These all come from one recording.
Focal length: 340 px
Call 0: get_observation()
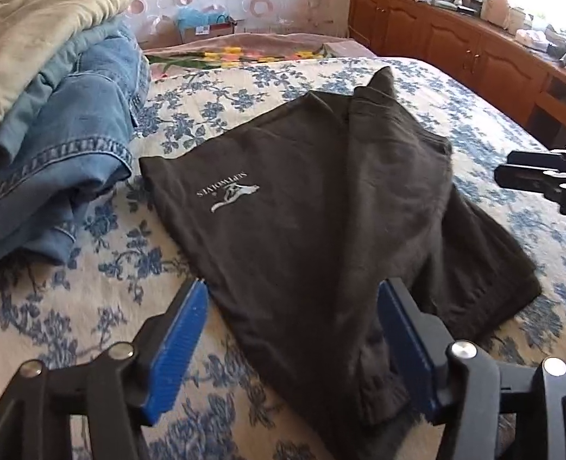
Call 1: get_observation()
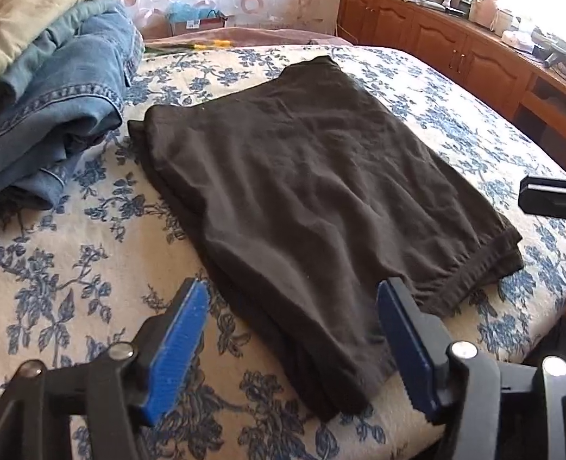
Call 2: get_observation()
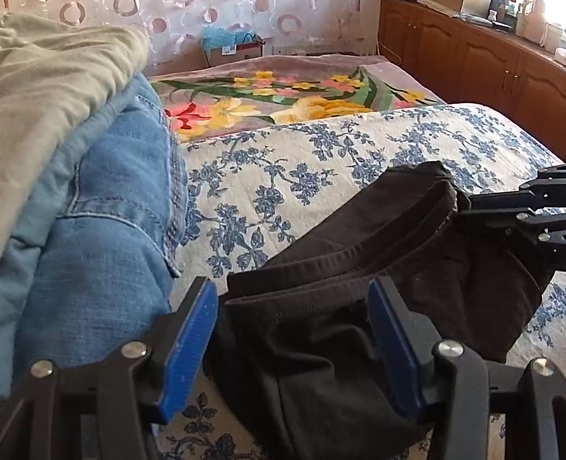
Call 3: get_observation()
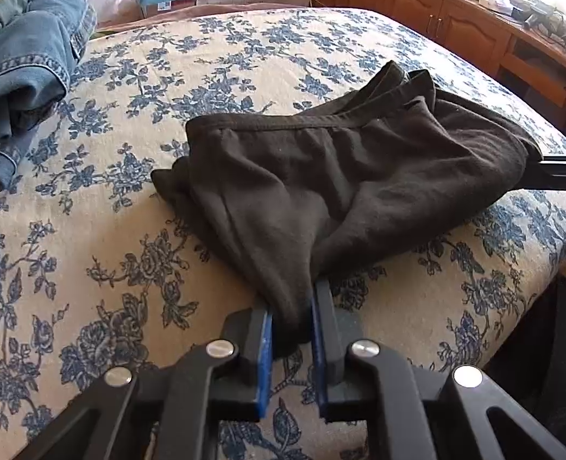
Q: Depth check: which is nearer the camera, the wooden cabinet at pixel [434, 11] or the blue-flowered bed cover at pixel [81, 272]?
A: the blue-flowered bed cover
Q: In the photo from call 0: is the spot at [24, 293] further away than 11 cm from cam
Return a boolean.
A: true
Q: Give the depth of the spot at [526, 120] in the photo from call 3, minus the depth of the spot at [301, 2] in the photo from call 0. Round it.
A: -149 cm
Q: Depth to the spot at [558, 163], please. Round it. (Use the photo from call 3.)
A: 15 cm
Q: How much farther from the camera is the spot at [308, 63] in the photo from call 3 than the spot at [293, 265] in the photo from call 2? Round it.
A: 12 cm
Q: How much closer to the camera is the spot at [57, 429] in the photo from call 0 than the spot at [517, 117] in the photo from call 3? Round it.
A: 23 cm
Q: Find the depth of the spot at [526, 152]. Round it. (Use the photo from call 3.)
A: 16 cm
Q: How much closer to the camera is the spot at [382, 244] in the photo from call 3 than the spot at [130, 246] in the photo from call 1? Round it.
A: 5 cm
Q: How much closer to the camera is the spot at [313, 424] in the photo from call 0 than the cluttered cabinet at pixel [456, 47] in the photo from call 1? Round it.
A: 111 cm
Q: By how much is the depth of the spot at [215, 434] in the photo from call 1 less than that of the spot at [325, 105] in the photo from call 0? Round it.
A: 20 cm
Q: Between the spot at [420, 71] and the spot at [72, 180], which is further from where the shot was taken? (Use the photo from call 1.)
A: the spot at [420, 71]
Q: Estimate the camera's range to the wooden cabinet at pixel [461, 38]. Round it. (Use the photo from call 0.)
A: 123 cm
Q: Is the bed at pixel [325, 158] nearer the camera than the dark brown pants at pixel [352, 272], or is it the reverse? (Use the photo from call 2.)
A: the dark brown pants
